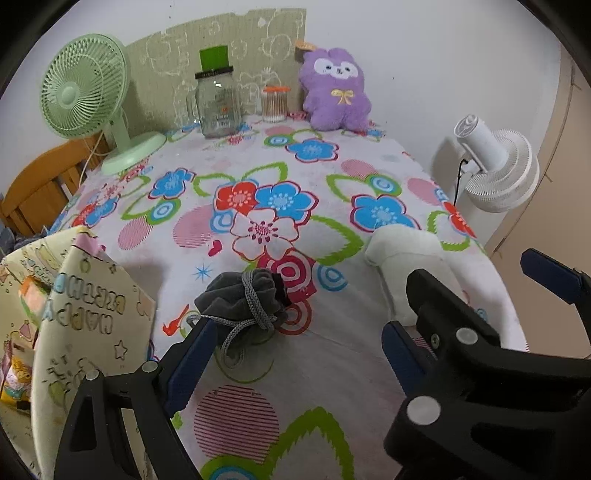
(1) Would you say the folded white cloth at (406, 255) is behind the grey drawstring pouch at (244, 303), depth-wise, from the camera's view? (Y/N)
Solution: Y
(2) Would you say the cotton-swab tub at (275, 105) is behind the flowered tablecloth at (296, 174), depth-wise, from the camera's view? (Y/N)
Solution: Y
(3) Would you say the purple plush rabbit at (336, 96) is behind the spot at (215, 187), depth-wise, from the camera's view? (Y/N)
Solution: Y
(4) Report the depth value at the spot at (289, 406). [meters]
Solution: approximately 0.121m
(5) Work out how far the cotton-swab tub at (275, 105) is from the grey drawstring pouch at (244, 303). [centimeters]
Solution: approximately 42.5cm
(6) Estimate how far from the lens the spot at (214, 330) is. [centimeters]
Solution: approximately 10.8cm
